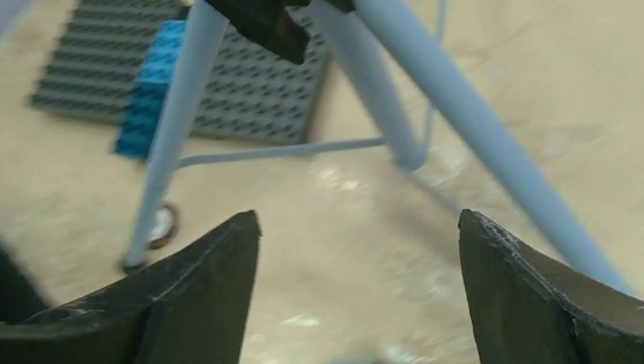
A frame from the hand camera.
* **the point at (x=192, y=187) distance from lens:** 0.416 m
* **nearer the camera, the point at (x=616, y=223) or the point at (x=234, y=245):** The point at (x=234, y=245)
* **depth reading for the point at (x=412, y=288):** 0.328 m
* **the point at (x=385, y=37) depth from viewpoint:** 0.138 m
